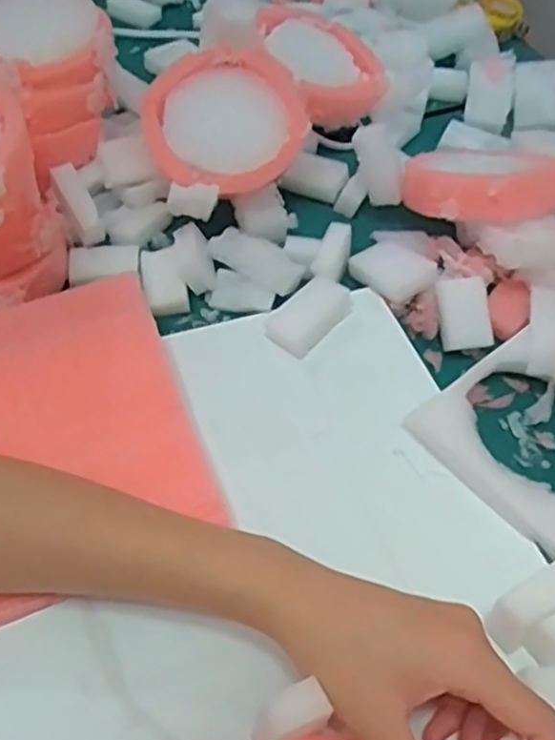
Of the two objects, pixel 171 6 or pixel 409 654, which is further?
pixel 171 6

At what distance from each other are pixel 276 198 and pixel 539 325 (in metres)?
0.187

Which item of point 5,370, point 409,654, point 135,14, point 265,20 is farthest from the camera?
point 135,14

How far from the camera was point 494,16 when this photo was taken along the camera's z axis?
26.32 inches

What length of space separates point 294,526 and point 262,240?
18.4 centimetres

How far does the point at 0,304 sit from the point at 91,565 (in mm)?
181

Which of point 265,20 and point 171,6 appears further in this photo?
point 171,6

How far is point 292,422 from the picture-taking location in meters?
0.419

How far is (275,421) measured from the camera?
16.53 inches

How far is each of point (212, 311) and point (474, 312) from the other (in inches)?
6.14

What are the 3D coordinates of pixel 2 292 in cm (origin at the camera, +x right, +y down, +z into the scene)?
(-15.9, -4.5, 41.5)

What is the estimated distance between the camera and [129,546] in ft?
0.980

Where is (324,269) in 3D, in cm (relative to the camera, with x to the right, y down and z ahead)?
(2.8, -6.2, 46.4)

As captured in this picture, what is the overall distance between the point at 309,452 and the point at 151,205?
0.675 ft

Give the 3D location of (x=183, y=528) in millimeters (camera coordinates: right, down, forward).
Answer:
(-40, 68, 313)

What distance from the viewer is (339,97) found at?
53.5cm

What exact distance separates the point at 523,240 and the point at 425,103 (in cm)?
18.8

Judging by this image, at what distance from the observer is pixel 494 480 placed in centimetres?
39.1

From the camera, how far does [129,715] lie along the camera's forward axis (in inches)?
12.24

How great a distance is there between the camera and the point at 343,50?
0.559m

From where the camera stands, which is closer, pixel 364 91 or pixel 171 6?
pixel 364 91

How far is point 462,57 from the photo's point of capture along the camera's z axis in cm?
63.5

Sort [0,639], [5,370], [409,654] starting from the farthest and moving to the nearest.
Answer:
[5,370], [0,639], [409,654]
